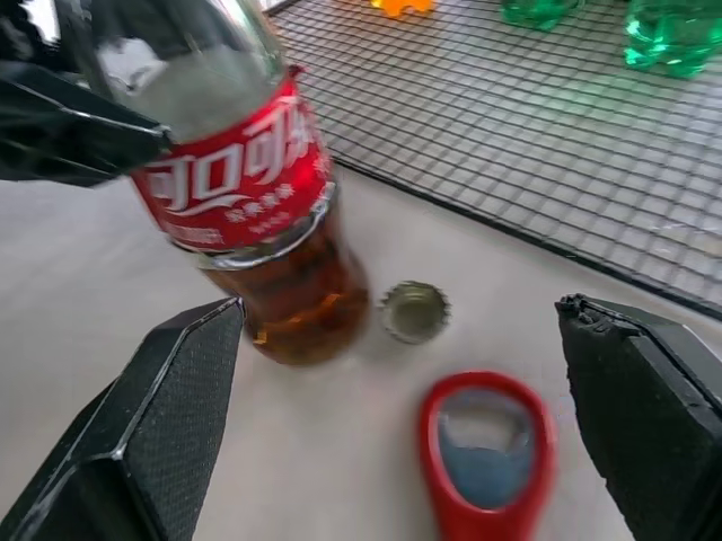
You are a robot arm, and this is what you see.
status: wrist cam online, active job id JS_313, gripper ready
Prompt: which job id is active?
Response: JS_313

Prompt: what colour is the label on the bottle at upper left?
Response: The label is red with white lettering.

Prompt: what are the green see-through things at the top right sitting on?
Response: a dark wire mesh

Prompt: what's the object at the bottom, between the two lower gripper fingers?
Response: It's a bottle opener.

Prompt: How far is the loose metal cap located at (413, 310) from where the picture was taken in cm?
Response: 18.2 cm

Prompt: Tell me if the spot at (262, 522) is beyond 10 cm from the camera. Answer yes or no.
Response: yes

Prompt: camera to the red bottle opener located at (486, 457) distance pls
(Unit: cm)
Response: 14.4 cm

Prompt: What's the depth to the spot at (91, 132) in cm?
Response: 9.4 cm

